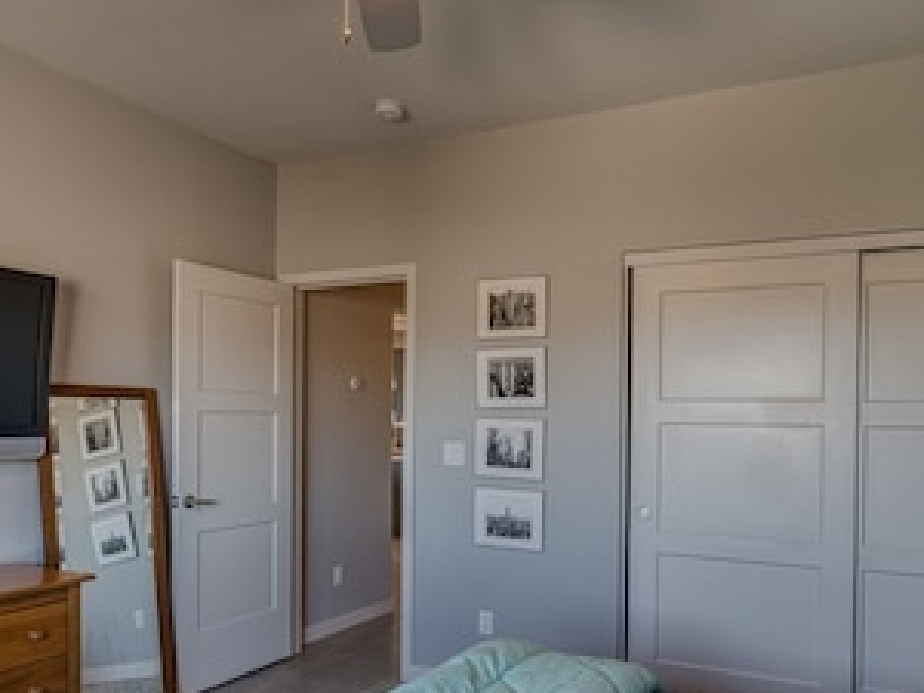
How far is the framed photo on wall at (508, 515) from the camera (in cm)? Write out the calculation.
Endpoints: (474, 519), (543, 519)
Physical span ~ 33.4 cm
Span in pixels = 543 - 474 = 69 px
Focal length ~ 760 px
Depth = focal length * physical span / span in pixels = 760 * 33.4 / 69 = 367.9 cm
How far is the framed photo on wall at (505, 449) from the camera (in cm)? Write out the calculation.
Endpoints: (474, 449), (543, 449)
Physical span ~ 33.4 cm
Span in pixels = 543 - 474 = 69 px
Depth = focal length * physical span / span in pixels = 760 * 33.4 / 69 = 367.9 cm
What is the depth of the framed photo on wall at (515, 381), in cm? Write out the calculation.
Endpoints: (477, 377), (546, 377)
Physical span ~ 33.2 cm
Span in pixels = 546 - 477 = 69 px
Depth = focal length * physical span / span in pixels = 760 * 33.2 / 69 = 365.7 cm
